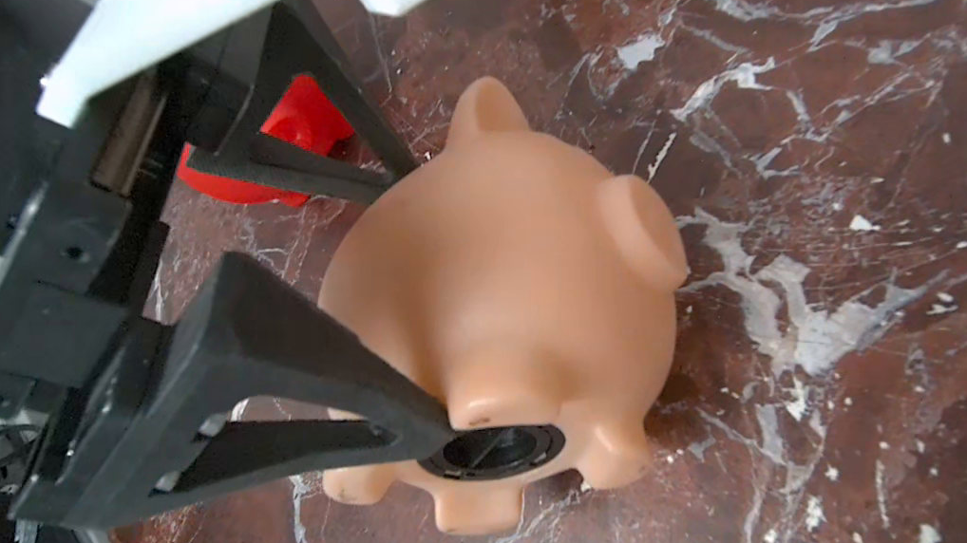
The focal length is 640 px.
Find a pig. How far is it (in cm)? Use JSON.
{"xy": [507, 274], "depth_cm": 17.2}
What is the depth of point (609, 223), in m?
0.18
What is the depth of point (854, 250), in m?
0.21
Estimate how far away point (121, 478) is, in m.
0.12
